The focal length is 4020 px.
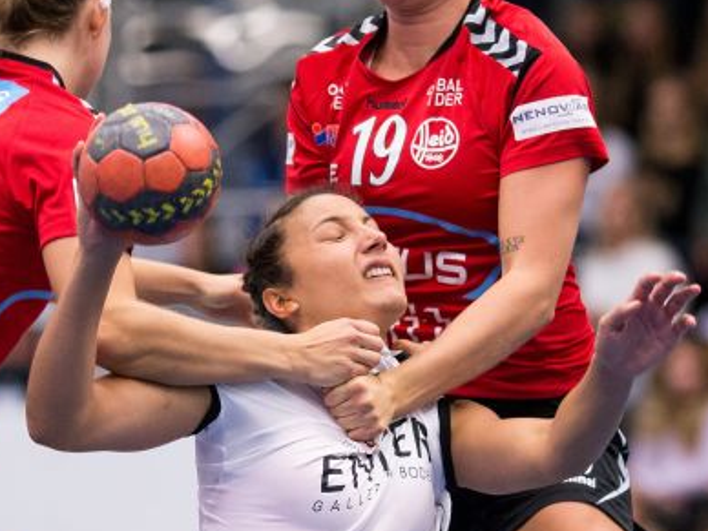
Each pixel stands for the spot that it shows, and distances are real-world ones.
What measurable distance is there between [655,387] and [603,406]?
10800mm

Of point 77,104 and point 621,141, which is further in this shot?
point 621,141

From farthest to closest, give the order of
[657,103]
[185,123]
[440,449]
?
[657,103], [440,449], [185,123]

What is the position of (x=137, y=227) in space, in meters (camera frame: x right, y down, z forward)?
(-0.41, -0.07, 7.66)

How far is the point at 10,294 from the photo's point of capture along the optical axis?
880 centimetres

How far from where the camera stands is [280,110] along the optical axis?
74.0 ft

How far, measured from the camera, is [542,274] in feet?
30.4

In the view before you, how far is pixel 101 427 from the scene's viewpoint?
8386 millimetres

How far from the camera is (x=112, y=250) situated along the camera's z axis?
25.6 feet

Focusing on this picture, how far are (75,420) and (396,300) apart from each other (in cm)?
94

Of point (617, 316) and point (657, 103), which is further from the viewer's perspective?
point (657, 103)

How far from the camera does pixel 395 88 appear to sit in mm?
9938

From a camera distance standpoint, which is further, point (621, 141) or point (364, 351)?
point (621, 141)

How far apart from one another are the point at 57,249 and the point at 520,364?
203 centimetres

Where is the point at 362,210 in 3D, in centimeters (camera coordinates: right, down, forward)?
(2, -12, 914)

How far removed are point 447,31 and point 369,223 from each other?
991mm

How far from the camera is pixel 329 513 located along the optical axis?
342 inches

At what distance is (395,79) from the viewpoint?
9.97m

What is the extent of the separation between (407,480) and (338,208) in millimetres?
637

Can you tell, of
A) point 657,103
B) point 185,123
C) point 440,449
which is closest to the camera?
point 185,123

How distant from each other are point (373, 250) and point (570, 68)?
852 mm

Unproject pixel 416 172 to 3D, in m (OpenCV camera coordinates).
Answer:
(0.15, -0.22, 9.72)

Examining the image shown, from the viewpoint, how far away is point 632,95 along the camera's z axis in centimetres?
2108
